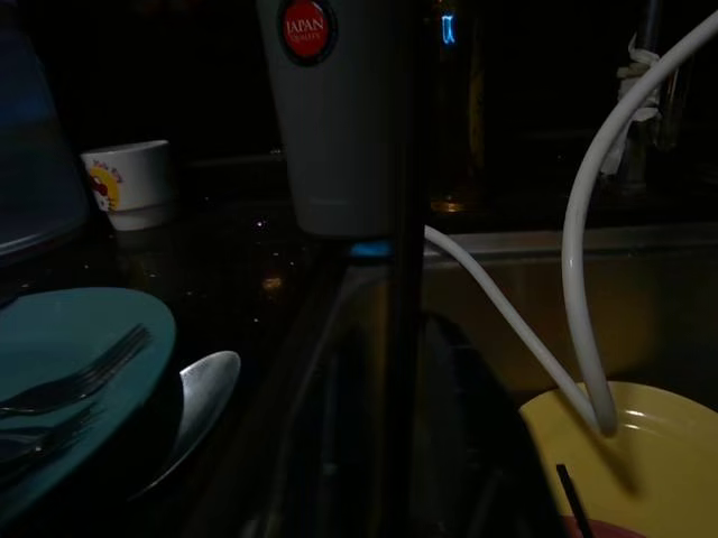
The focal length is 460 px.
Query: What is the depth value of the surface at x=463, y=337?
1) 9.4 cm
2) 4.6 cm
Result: 1)
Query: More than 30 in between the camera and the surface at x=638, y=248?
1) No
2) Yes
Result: 1)
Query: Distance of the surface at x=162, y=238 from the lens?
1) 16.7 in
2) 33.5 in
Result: 1)
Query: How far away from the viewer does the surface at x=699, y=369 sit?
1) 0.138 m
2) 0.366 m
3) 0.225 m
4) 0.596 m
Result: 2)
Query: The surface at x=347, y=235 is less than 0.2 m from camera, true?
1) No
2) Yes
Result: 1)
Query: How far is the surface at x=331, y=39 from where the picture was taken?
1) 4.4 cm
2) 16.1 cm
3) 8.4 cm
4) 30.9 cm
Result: 4)
